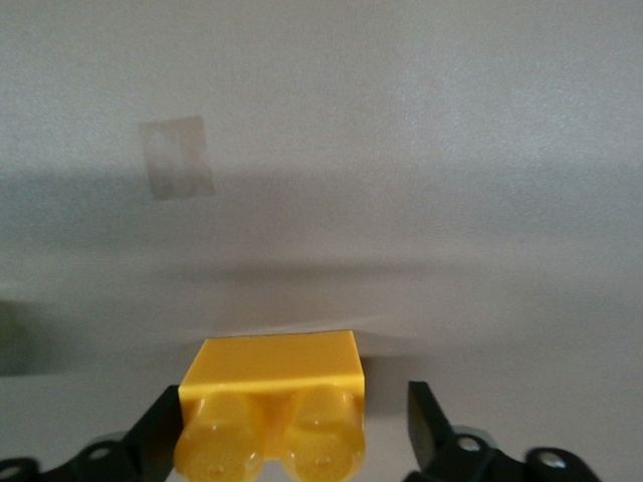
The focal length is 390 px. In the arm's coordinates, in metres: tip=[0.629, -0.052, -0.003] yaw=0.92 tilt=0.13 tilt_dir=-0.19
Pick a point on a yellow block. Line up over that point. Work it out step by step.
Yellow block: pixel (275, 396)
Going straight down, the gripper lands at: (300, 392)
Gap right in the image: about -0.008 m
Gap up in the image: about 0.018 m
Image right, in the arm's axes = (cos(yaw), sin(yaw)) = (cos(0.92), sin(0.92)) = (0.606, 0.796)
Image up, in the arm's axes = (-sin(yaw), cos(yaw)) = (-0.796, 0.606)
Move = gap right * image right + gap up * image up = -0.008 * (0.606, 0.796) + 0.018 * (-0.796, 0.606) = (-0.019, 0.005) m
Goal = tip + move = (0.629, -0.052) + (-0.019, 0.005) = (0.610, -0.047) m
Length of the move = sqrt((-0.019)^2 + 0.005^2) = 0.01965 m
Lined up before moving (within 0.02 m)? 0.01965 < 0.02, so yes
